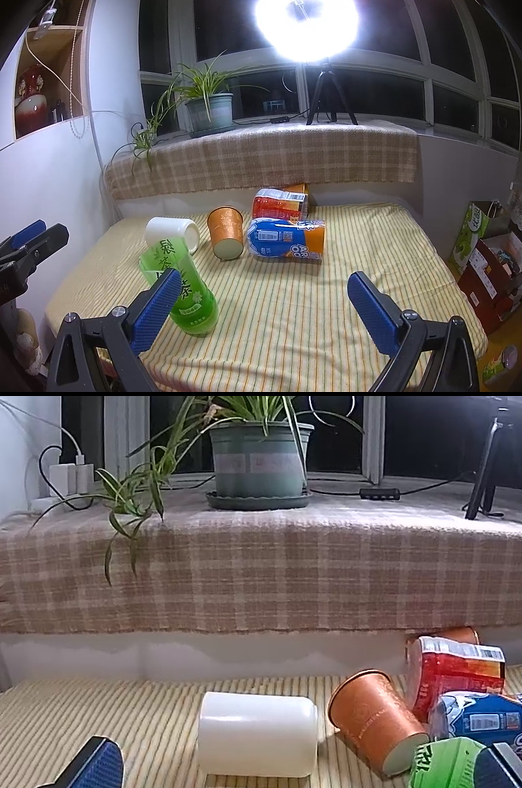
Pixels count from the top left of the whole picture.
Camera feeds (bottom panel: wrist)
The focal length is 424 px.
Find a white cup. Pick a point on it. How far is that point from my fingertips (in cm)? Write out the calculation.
Where the fingertips would meet: pixel (293, 739), depth ≈ 13.1 cm
White cup: pixel (258, 743), depth ≈ 33.2 cm
Ahead = object depth − fingertip depth = 33.2 − 13.1 = 20.1 cm
Right of the fingertips ≈ -2.9 cm
Down from the fingertips ≈ 5.8 cm
Distance = √(ahead² + right² + down²) = √(20.1² + (-2.9)² + 5.8²) = 21.1 cm
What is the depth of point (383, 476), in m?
1.165
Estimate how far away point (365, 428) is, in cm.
110.7
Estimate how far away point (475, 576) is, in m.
0.506
